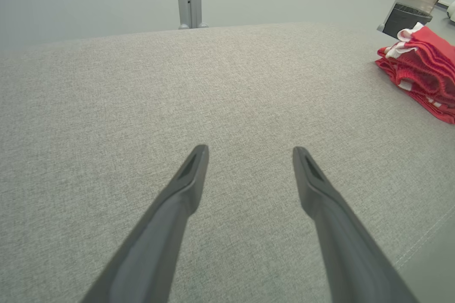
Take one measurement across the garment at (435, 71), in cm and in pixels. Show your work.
True size ≈ 9.1 cm
Edge pixels: (420, 103), (449, 44)
Size in pixels = sqrt((449 - 420)^2 + (103 - 44)^2) = 66 px
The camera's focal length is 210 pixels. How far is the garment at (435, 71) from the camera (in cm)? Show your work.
Depth = focal length * true size / size in pixels = 210 * 9.1 / 66 = 29.0 cm
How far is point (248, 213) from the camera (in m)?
0.172
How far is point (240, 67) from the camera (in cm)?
30.4
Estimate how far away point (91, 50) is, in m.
0.298
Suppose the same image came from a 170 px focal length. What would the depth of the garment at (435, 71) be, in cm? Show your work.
Depth = focal length * true size / size in pixels = 170 * 9.1 / 66 = 23.4 cm
